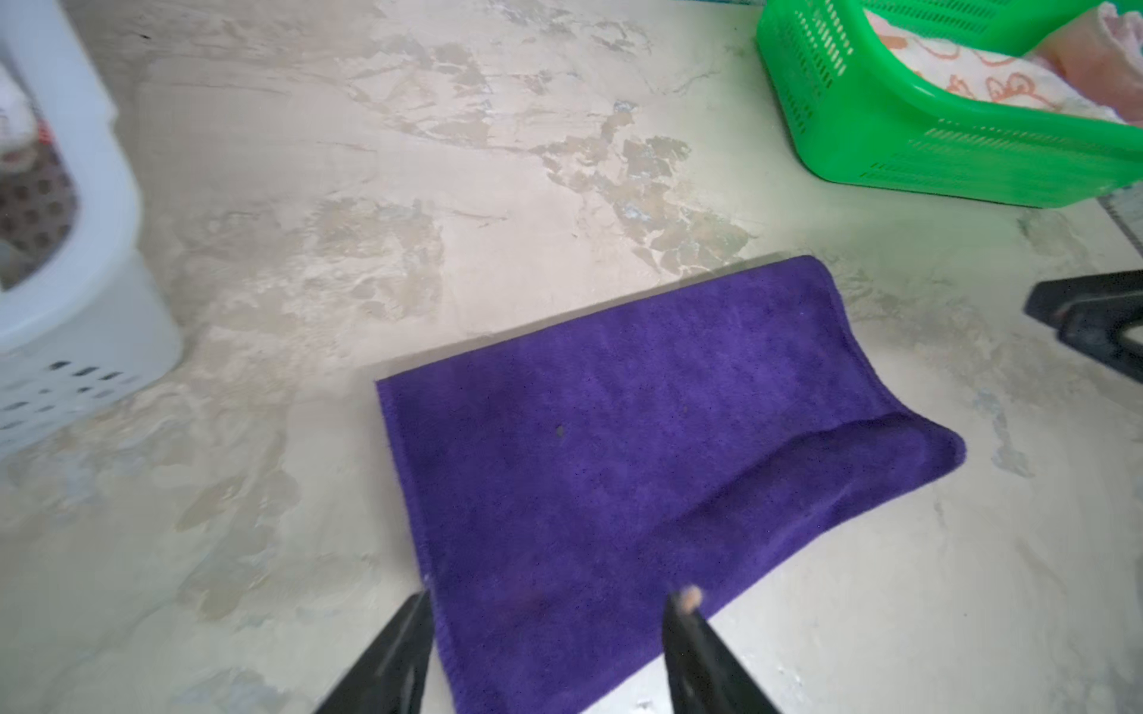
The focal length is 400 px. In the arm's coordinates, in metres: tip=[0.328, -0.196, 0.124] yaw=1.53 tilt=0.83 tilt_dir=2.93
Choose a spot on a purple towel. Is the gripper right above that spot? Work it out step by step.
Purple towel: pixel (628, 454)
Where the gripper would land: (506, 540)
Gap right in the picture ≈ 0.066 m
Gap up in the picture ≈ 0.038 m
Picture right, in the arm's axes = (cos(yaw), sin(yaw)) = (cos(1.53), sin(1.53)) = (0.041, 0.999)
Picture up, in the arm's axes = (-sin(yaw), cos(yaw)) = (-0.999, 0.041)
Move = gap right × picture right + gap up × picture up = 0.066 × (0.041, 0.999) + 0.038 × (-0.999, 0.041) = (-0.035, 0.067) m
New position = tip + move = (0.328, -0.196) + (-0.035, 0.067) = (0.293, -0.129) m
Length of the move = √((-0.035)² + 0.067²) = 0.076 m
Lined up (within 0.02 m)? 0.076 ≥ 0.02, so no
